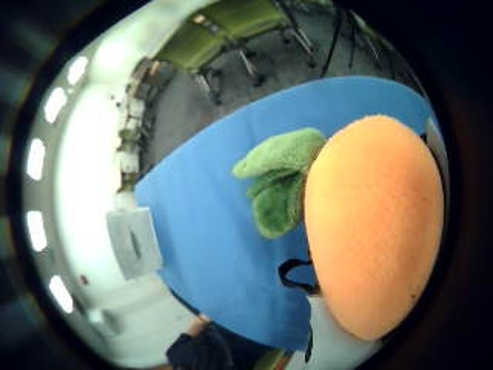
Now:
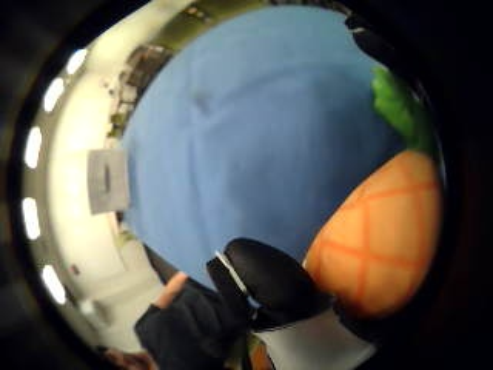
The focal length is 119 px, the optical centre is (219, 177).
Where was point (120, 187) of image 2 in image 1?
[151, 250]
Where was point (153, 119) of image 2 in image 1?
[198, 225]
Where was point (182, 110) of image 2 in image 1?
[256, 259]
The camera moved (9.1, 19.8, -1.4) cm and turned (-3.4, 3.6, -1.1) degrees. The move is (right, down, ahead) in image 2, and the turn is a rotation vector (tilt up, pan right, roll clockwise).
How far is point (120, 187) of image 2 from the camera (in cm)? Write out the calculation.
In image 1: (151, 250)
Lens distortion: too large to triangulate
Depth ~ 35.2 cm
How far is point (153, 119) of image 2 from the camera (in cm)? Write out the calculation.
In image 1: (198, 225)
Lens distortion: too large to triangulate
Depth ~ 22.0 cm
